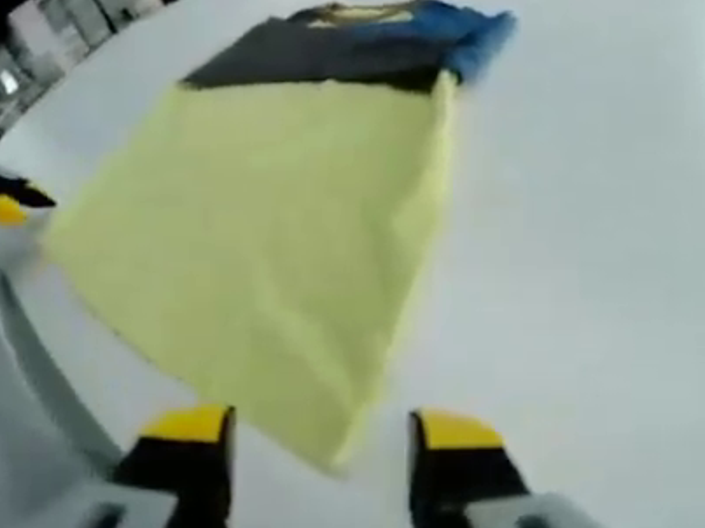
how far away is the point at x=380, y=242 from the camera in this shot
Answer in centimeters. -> 17 centimeters
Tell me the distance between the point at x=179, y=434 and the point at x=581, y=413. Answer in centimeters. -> 13 centimeters
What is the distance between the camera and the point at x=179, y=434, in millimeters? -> 83 millimeters
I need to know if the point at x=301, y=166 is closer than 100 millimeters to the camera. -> nope
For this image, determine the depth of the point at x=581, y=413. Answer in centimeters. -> 11 centimeters
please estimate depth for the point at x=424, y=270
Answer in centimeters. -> 16 centimeters
